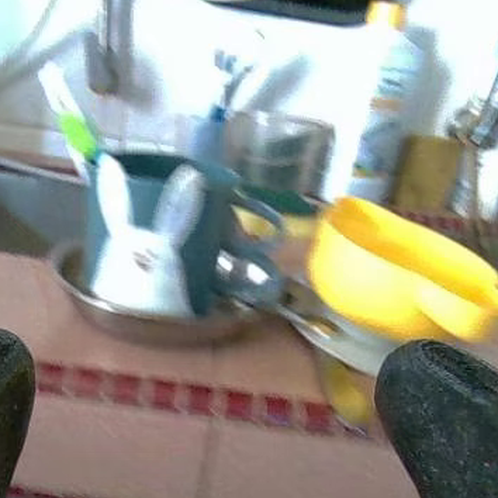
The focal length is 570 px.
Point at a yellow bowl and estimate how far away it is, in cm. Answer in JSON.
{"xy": [396, 276], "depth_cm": 28.6}
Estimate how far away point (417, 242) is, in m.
0.367
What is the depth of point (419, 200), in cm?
73.7
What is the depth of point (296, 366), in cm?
31.8
